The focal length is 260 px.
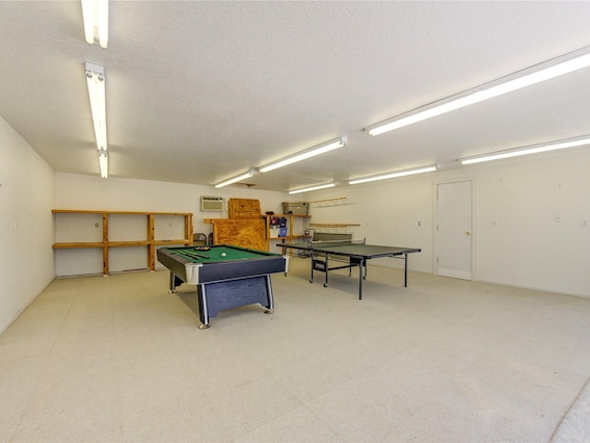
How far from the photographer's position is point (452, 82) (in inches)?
88.4

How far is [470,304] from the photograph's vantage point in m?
4.05

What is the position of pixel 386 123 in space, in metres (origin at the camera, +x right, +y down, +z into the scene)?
(1.07, -1.13, 3.03)

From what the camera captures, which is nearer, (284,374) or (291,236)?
(284,374)

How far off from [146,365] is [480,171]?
21.6 ft

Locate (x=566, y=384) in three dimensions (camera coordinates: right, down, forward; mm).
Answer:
(2147, 1283, 2036)

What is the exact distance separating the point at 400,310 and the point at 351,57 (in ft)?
10.8

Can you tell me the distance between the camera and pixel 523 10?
4.89 feet

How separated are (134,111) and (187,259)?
1.89 meters

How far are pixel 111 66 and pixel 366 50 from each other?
193 centimetres

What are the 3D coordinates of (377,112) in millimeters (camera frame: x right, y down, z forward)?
(908, -1188, 2868)

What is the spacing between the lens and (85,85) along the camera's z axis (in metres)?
2.41

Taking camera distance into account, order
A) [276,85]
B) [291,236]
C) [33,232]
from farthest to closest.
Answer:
[291,236], [33,232], [276,85]

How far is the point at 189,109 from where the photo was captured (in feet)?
9.40

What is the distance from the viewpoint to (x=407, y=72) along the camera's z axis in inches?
83.1

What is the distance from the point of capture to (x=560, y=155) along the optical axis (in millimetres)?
4557

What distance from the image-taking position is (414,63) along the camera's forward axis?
78.8 inches

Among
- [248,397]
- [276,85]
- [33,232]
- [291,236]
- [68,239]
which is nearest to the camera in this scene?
[248,397]

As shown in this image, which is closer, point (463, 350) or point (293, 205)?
point (463, 350)

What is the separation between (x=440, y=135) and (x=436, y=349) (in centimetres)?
274

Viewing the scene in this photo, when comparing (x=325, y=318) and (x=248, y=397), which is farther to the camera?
(x=325, y=318)

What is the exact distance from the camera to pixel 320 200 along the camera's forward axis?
9.64 m

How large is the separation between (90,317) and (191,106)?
307 cm
